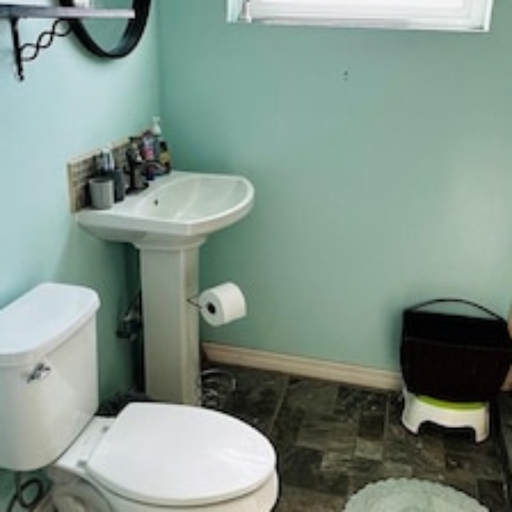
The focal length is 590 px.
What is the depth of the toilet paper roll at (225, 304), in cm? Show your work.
Edge pixels: (200, 314), (245, 296)
True span: about 16.3 cm
Apparent span = sqrt((245 - 200)^2 + (314 - 296)^2) = 48 px
Distance from the camera = focal length * true span / apparent span = 590 * 16.3 / 48 = 200.4 cm
